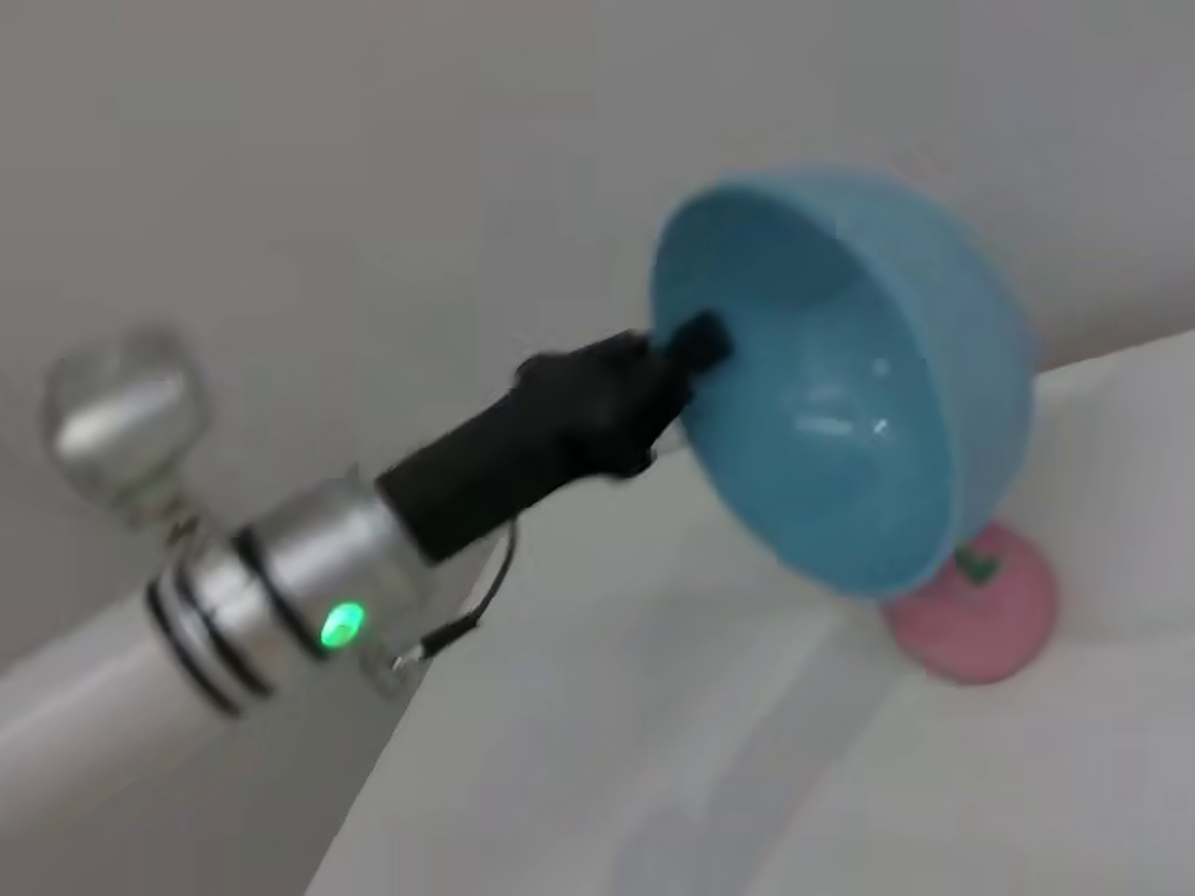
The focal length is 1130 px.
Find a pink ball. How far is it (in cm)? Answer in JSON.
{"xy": [981, 620], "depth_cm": 41.1}
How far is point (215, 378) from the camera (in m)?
0.891
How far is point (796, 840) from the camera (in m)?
0.460
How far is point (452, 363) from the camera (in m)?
0.771
